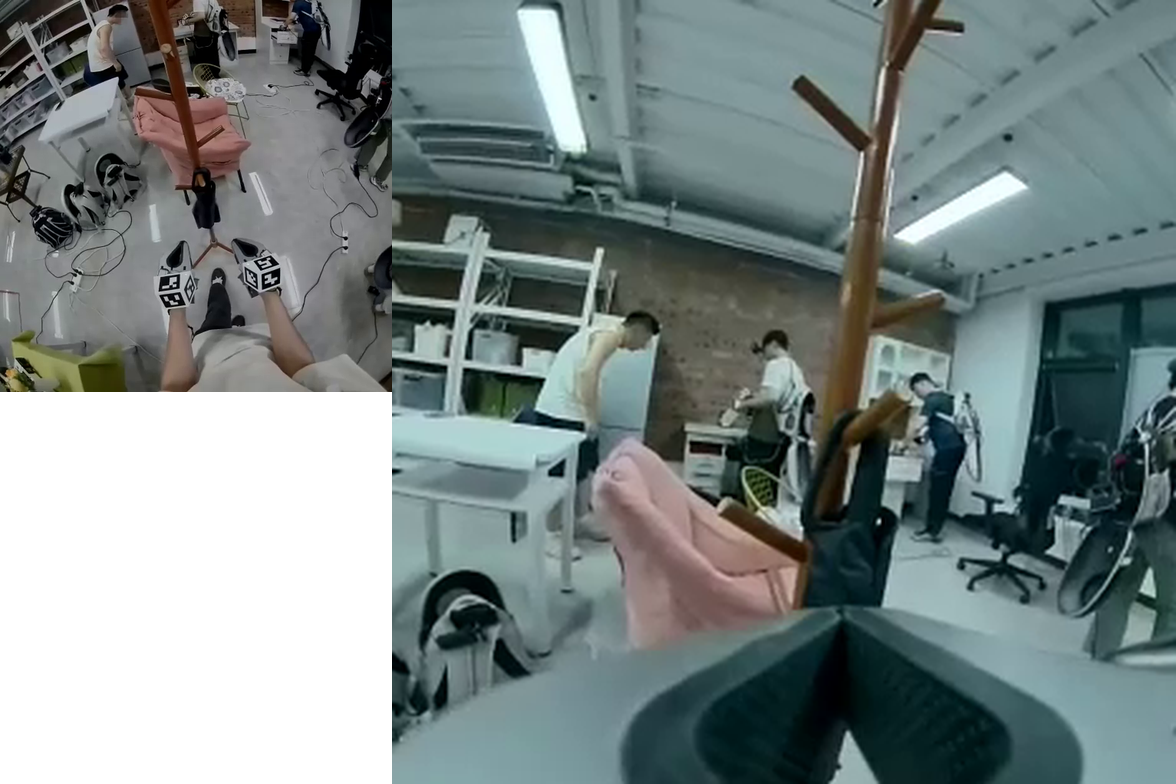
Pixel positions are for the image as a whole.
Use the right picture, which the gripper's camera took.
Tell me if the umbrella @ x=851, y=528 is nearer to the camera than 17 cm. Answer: No
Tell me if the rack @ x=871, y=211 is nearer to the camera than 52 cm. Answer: Yes
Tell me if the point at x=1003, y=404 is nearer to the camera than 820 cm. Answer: Yes
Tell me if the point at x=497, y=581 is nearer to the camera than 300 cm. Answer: Yes
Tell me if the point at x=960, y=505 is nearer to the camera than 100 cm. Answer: No
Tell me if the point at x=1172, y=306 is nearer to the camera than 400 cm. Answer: Yes
